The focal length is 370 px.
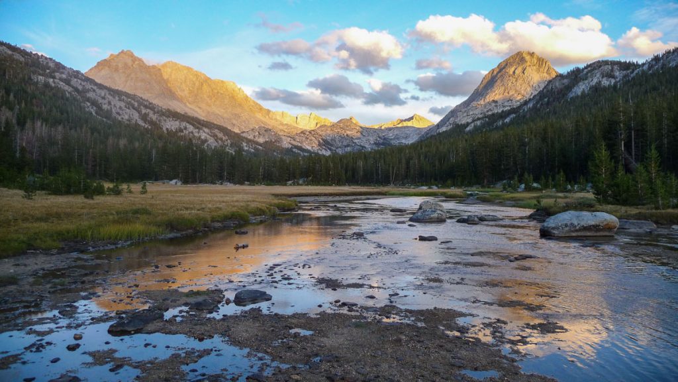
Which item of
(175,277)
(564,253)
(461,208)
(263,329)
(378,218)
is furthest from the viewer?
(461,208)

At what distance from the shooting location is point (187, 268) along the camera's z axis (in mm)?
19906

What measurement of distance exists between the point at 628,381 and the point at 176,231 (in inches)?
1257

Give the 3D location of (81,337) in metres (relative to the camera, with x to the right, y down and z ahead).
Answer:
(-7.48, 4.24, 10.70)

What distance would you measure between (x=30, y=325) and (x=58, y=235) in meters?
15.9

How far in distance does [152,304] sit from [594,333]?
14963mm

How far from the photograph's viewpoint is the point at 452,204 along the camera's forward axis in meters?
68.8

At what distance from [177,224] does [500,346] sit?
2998cm

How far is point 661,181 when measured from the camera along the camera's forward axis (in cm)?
3931

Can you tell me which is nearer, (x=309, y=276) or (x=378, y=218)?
(x=309, y=276)

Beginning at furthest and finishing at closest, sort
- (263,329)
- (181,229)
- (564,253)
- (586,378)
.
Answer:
(181,229) > (564,253) > (263,329) > (586,378)

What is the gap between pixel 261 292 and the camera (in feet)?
49.5

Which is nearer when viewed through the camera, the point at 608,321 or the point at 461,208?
the point at 608,321

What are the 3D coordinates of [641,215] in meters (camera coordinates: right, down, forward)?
(29.81, 2.38, 36.28)

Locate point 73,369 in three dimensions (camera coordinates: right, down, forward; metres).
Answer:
(-6.38, 4.29, 8.87)

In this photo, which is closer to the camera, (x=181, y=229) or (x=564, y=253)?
(x=564, y=253)

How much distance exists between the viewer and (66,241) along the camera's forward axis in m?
24.6

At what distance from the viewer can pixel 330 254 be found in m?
24.3

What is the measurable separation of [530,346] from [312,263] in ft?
43.7

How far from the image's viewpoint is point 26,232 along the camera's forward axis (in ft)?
76.0

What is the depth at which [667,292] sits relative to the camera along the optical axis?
15164mm

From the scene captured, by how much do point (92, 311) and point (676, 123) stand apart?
104 m

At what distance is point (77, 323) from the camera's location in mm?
11758
